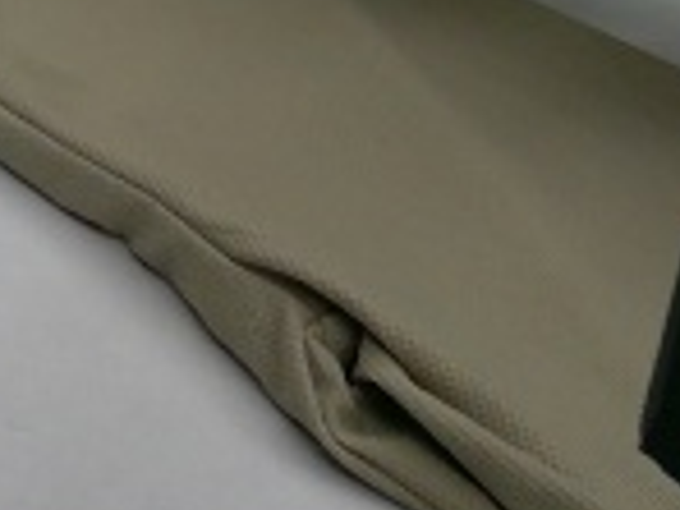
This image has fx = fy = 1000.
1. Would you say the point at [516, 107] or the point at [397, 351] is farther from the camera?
That's the point at [516, 107].
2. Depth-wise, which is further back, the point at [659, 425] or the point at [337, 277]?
The point at [337, 277] is further.
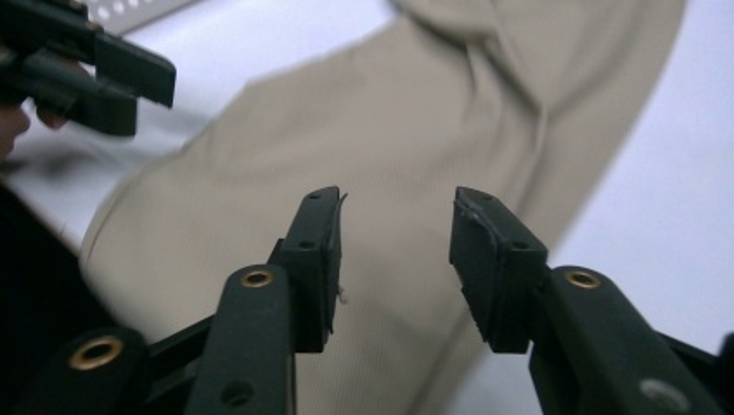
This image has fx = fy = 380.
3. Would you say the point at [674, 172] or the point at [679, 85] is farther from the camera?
That's the point at [679, 85].
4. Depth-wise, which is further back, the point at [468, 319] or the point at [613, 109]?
The point at [613, 109] is further.
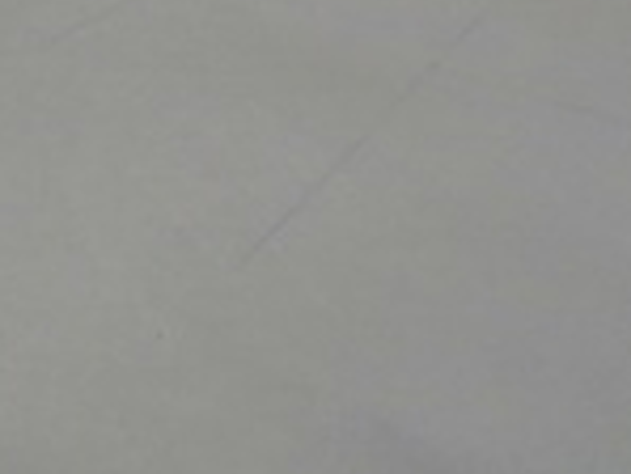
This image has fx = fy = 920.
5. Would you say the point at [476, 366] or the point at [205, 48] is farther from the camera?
That's the point at [205, 48].
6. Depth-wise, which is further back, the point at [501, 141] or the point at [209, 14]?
The point at [209, 14] is further.
